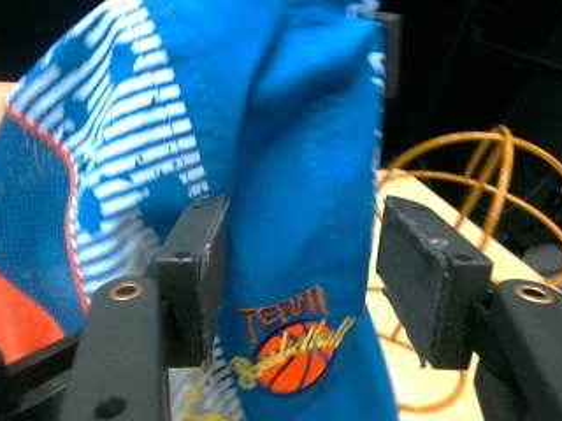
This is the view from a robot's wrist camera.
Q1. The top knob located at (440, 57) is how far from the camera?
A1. not in view

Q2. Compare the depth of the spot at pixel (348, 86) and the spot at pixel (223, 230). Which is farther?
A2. the spot at pixel (348, 86)

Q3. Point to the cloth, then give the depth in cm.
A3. (281, 176), 13.3 centimetres

